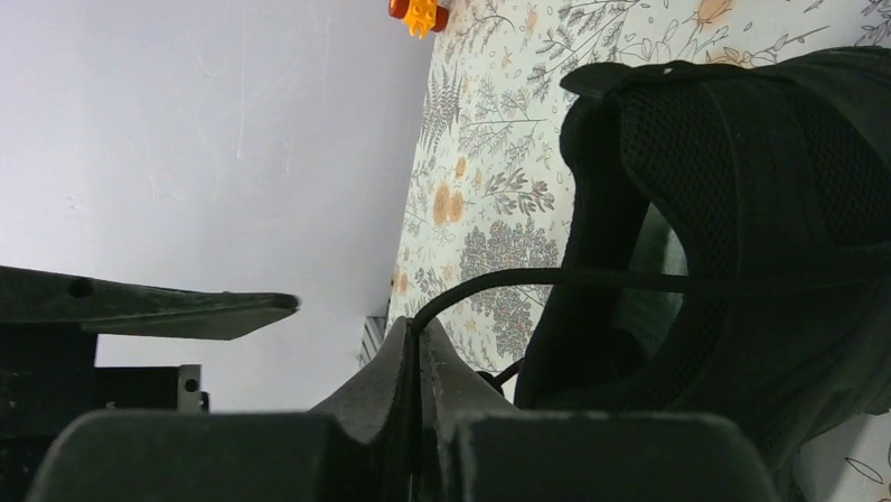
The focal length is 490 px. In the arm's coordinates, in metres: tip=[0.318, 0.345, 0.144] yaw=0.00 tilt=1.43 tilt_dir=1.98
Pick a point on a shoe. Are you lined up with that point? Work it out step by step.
Shoe: at (743, 152)
Where the gripper would land if lowered vertically: (550, 331)
Offset right in the image: about 0.075 m
Offset up in the image: about 0.030 m
Image right, in the arm's axes = (cos(yaw), sin(yaw)) = (cos(0.00), sin(0.00)) = (1.000, 0.000)
Image up, in the arm's axes = (-sin(yaw), cos(yaw)) = (0.000, 1.000)
Move = offset right * image right + offset up * image up = 0.075 * (1.000, 0.000) + 0.030 * (0.000, 1.000) = (0.075, 0.030) m
Goal = tip + move = (0.318, 0.345) + (0.075, 0.030) = (0.393, 0.375) m
Length of the move = sqrt(0.075^2 + 0.030^2) = 0.081 m
Lined up (within 0.02 m)? 0.081 >= 0.02, so no
